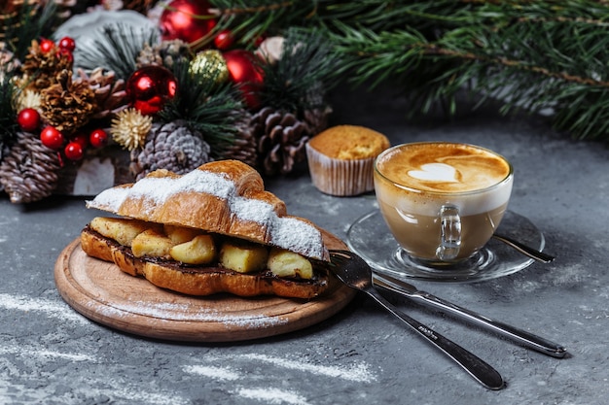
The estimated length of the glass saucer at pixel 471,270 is 14.1 centimetres.
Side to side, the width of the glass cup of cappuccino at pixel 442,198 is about 9.3 centimetres.
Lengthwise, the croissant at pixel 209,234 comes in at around 16.6 centimetres.
